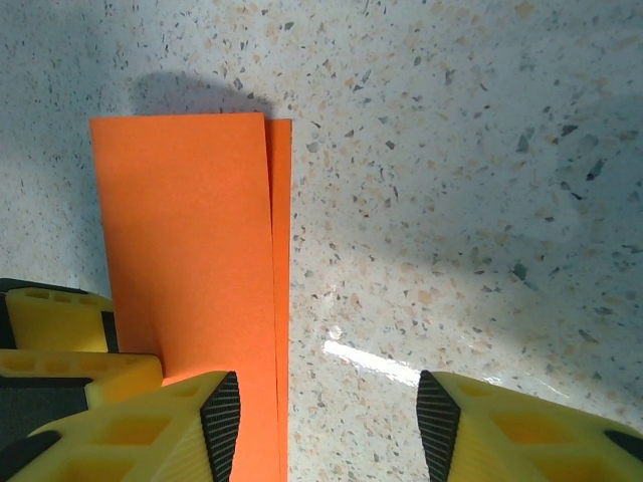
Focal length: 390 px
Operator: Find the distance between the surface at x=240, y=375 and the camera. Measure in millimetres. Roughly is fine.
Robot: 160
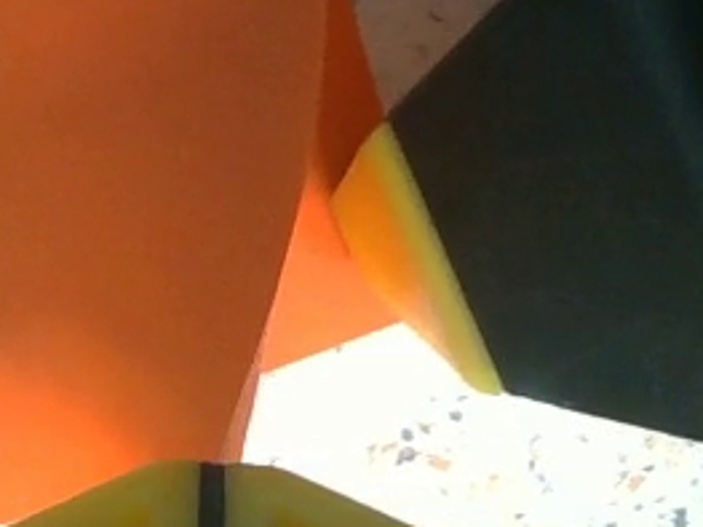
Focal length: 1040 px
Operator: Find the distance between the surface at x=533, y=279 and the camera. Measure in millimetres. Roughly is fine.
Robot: 122
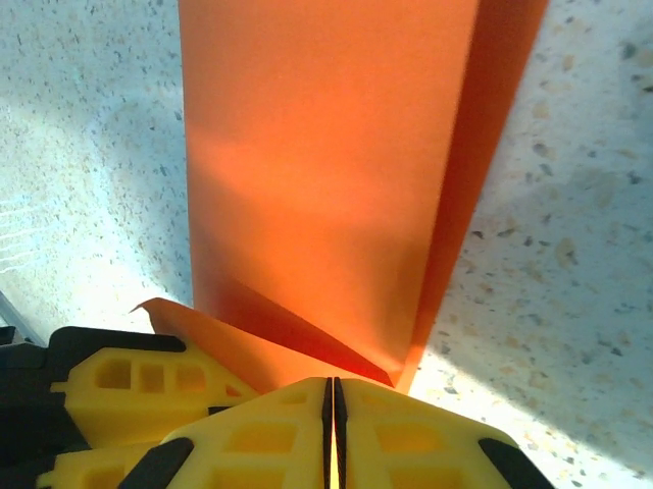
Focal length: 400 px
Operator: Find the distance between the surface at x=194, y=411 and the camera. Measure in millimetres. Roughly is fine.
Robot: 122
